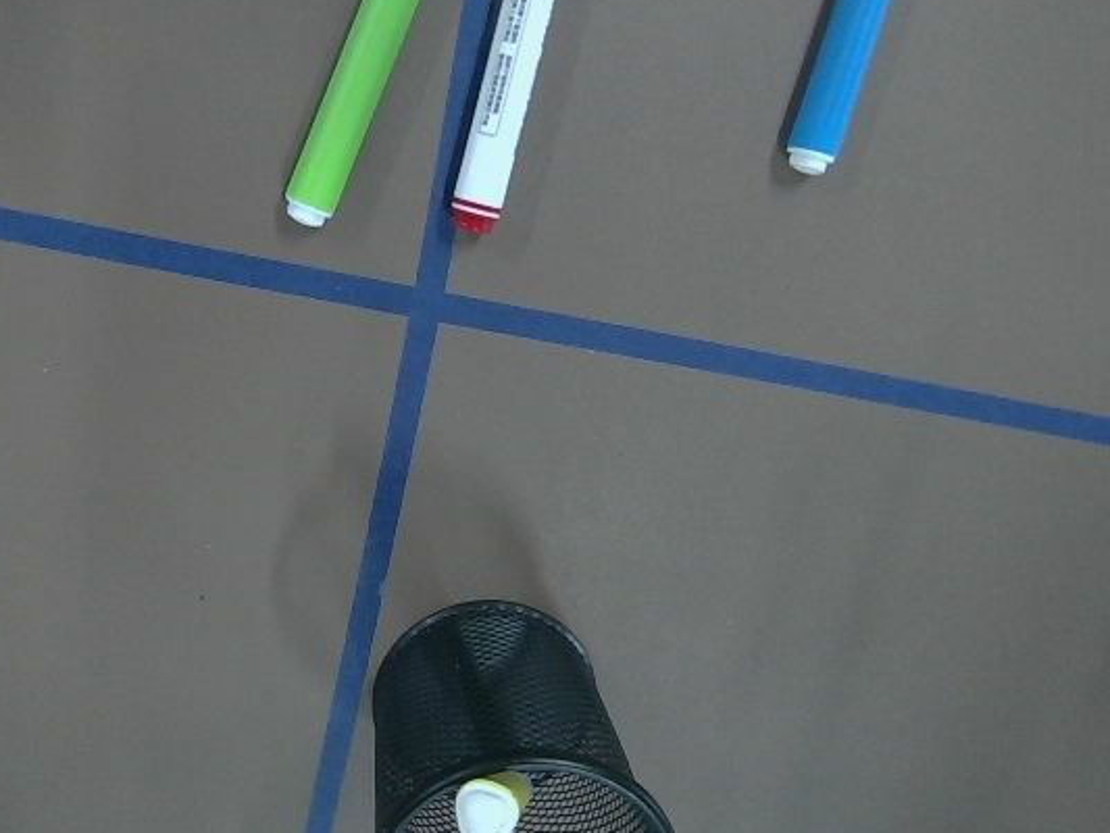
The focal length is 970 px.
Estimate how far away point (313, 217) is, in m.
0.299
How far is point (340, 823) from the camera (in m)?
0.368
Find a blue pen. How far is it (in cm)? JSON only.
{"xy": [815, 140], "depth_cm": 30.0}
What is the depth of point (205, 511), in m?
0.330
